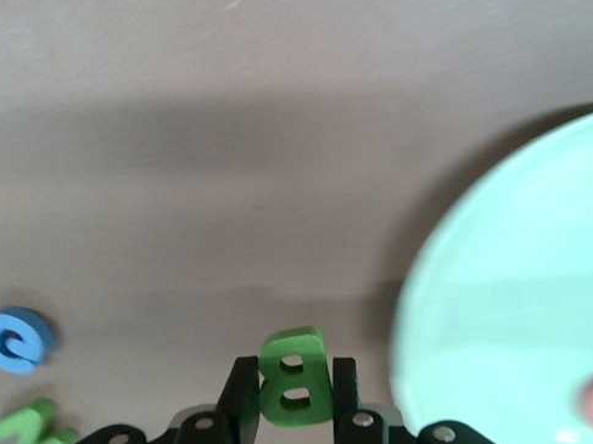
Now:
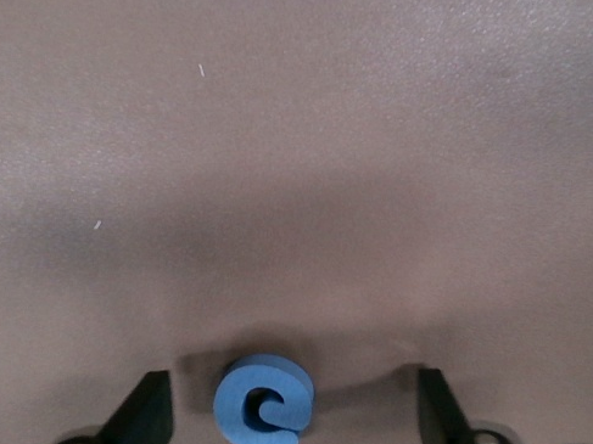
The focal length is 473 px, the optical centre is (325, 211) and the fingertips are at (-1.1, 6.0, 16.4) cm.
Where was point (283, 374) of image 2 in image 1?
[23, 323]
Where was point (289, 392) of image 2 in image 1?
[27, 336]
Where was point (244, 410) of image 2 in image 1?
out of view
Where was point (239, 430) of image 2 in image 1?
out of view
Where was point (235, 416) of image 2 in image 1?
out of view
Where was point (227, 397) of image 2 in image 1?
out of view
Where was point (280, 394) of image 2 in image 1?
[21, 336]
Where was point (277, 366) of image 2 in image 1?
[19, 318]
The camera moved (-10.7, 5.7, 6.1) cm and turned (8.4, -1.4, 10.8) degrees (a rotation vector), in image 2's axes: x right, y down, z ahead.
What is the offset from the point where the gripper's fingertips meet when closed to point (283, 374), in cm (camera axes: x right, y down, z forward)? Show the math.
Same point in image 1: (23, 323)
Lens distortion: small
With the camera's turn undone = (23, 323) rotated by (-8.4, 1.4, -10.8) degrees = (57, 454)
Parallax in x = 57 − 283 = -226 px
Pixels from centre = 57 − 325 = -268 px
Depth = (focal length × move right − pixels from centre × move ahead) ÷ parallax = (473 × (-10.7) − (-268) × 6.1) ÷ (-226) = (-5061.1 − (-1634.8)) ÷ (-226) = -3426.3 ÷ (-226) = 15.2 cm
Right of the camera = (x − centre x) × depth ÷ focal length = (283 − 325) × 15.2 ÷ 473 = -1.3 cm
Down from the camera = (y − centre y) × depth ÷ focal length = (374 − 211) × 15.2 ÷ 473 = 5.2 cm
Offset = (right, down, depth) − fingertips = (-1.3, 5.2, 15.2) − (-1.1, 6.0, 16.4) = (-0.2, -0.8, -1.2) cm
Is that point where the fingertips would close? yes
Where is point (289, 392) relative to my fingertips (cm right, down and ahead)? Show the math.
Same point in image 1: (27, 336)
Lens distortion: small
With the camera's turn undone = (27, 336) rotated by (-8.4, 1.4, -10.8) degrees = (62, 467)
Parallax in x = 62 − 289 = -227 px
Pixels from centre = 62 − 325 = -263 px
Depth = (focal length × move right − pixels from centre × move ahead) ÷ parallax = (473 × (-10.7) − (-263) × 6.1) ÷ (-227) = (-5061.1 − (-1604.3)) ÷ (-227) = -3456.8 ÷ (-227) = 15.2 cm
Right of the camera = (x − centre x) × depth ÷ focal length = (289 − 325) × 15.2 ÷ 473 = -1.2 cm
Down from the camera = (y − centre y) × depth ÷ focal length = (392 − 211) × 15.2 ÷ 473 = 5.8 cm
Offset = (right, down, depth) − fingertips = (-1.2, 5.8, 15.2) − (-1.1, 6.0, 16.4) = (-0.1, -0.2, -1.2) cm
Is that point where the fingertips would close? yes
